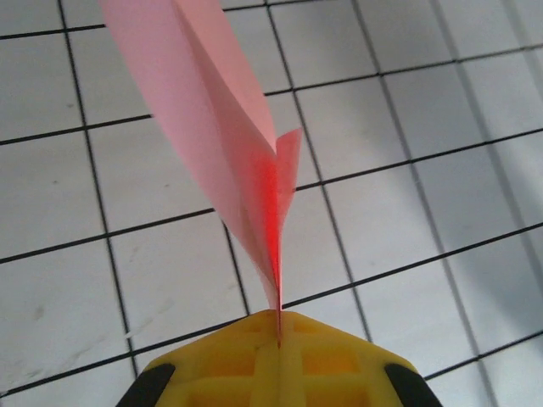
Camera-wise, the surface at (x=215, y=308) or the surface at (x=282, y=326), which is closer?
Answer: The surface at (x=282, y=326) is closer to the camera.
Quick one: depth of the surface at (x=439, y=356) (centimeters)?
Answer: That's 31.3 cm.
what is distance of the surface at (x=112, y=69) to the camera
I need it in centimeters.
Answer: Its depth is about 31.3 cm.
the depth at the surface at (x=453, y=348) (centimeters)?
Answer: 31.6 cm.
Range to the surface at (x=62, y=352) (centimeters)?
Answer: The depth is 26.5 cm.
